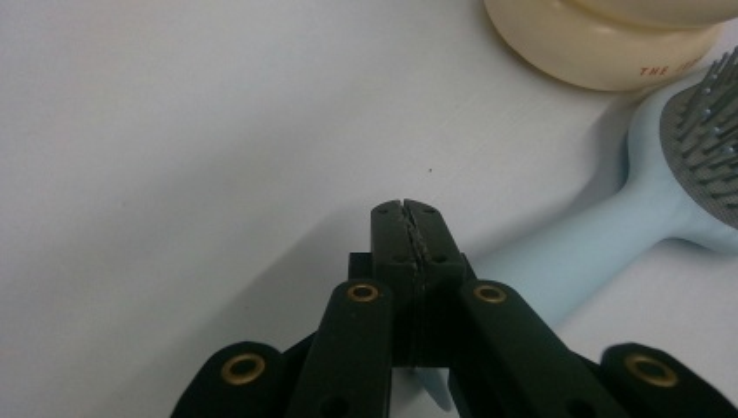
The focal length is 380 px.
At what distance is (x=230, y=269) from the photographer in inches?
4.81

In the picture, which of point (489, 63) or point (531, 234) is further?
point (489, 63)

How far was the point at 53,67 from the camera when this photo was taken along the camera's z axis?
0.145 meters

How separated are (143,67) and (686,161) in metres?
0.203

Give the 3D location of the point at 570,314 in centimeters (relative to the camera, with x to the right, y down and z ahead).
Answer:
(6.4, 3.4, 12.1)

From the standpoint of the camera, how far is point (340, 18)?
170 mm

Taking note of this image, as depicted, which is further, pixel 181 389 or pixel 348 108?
pixel 348 108

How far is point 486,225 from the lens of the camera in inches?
5.43

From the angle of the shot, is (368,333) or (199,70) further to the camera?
(199,70)

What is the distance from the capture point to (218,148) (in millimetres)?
139

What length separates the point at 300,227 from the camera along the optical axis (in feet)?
0.427

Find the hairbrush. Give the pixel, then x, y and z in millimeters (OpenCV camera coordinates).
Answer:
(610,253), at (77, 14, 119)

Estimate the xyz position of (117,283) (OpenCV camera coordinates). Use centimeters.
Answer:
(-7.8, 2.3, 11.7)

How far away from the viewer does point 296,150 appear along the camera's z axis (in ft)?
0.465

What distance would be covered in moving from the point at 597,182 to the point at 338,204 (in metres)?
0.104

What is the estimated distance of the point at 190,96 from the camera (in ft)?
0.479

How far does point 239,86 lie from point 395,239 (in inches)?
4.06

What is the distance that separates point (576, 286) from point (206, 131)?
138 mm
